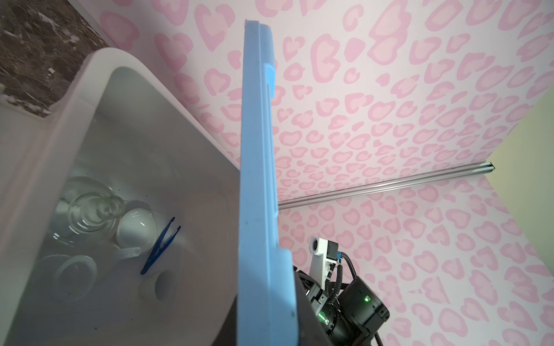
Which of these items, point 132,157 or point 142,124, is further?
point 132,157

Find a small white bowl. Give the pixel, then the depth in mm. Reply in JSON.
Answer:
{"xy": [136, 229], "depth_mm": 317}

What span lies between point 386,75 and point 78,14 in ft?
1.98

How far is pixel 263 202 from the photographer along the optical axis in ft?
0.23

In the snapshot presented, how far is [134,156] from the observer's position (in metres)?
0.25

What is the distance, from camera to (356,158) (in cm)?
71.5

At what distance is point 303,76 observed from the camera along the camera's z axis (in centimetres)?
45.3

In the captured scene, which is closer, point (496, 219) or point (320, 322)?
point (320, 322)

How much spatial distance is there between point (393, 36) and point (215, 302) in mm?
612

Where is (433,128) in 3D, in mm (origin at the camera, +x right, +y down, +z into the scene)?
(525, -132, 619)

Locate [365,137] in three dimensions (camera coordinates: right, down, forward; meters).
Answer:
(0.311, -0.109, 0.631)

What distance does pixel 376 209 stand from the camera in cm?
83.4

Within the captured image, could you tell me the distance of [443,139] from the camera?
663 mm

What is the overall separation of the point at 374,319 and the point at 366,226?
0.54 m

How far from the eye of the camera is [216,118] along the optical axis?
53.1 cm

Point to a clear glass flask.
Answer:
(90, 215)

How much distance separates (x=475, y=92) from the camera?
525 mm

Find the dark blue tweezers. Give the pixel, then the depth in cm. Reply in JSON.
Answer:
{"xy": [160, 246], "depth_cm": 35.4}

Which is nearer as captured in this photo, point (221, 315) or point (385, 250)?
point (221, 315)

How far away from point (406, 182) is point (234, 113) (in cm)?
76.8
